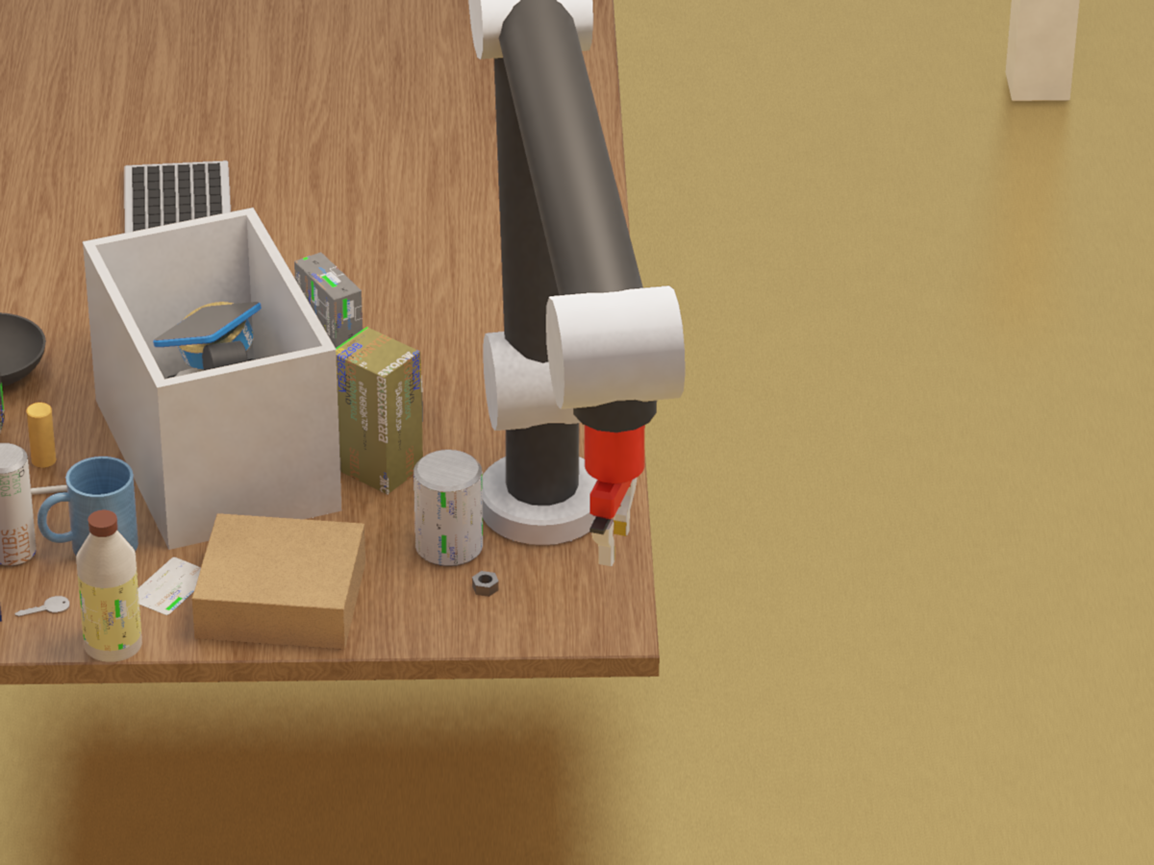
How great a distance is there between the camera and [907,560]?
5.250 metres

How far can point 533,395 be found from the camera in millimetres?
4129

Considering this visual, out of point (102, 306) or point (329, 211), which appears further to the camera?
point (329, 211)

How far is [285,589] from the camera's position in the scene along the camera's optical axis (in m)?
4.078

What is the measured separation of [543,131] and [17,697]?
1.531 metres

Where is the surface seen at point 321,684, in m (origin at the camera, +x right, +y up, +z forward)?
(-0.335, -0.331, 5.030)

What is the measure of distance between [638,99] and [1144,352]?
1.020 meters

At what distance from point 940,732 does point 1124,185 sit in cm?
137.2

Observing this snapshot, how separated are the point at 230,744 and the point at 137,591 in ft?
2.996

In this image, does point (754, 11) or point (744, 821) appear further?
point (754, 11)

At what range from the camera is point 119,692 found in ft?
16.452

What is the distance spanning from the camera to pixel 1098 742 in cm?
494.8

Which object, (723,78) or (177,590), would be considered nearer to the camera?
(177,590)

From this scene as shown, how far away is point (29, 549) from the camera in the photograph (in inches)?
165.07

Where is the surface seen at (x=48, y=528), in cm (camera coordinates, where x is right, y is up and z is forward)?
(-57.6, -10.4, 418.6)

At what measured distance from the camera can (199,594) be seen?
13.355ft

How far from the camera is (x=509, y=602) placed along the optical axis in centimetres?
415.3
